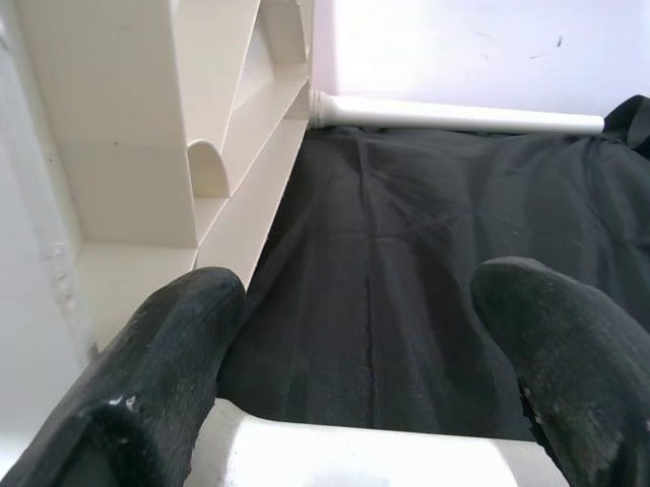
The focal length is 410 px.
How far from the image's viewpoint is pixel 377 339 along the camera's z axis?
0.236 m

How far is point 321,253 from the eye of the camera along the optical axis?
299 mm

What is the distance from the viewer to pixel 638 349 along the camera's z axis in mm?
60

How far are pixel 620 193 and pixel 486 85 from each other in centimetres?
29.3

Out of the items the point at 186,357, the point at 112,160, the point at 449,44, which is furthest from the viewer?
the point at 449,44

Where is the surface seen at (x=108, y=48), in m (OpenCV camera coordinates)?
(-0.044, -0.039, 0.085)

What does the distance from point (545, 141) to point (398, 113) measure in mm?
181

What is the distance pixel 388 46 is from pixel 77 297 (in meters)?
0.581

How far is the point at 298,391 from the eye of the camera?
20.7 cm

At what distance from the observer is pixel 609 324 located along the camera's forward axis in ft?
0.213

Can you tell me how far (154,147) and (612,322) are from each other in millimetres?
100

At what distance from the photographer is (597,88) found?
0.586 metres

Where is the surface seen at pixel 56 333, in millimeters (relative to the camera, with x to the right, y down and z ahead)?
(-54, 19, 82)

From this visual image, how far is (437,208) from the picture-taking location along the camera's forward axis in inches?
13.54

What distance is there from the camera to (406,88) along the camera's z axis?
59.5 cm

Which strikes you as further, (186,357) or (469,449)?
(469,449)

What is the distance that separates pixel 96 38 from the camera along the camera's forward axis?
0.272 ft

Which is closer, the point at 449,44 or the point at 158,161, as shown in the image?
the point at 158,161

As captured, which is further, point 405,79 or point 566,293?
point 405,79

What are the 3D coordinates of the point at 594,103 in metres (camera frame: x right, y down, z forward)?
(0.394, -0.195, 0.594)

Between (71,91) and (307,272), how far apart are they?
0.208 metres

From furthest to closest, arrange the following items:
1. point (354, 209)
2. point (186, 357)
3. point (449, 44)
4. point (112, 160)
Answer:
point (449, 44), point (354, 209), point (112, 160), point (186, 357)

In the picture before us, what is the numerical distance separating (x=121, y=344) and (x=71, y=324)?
0.030 metres
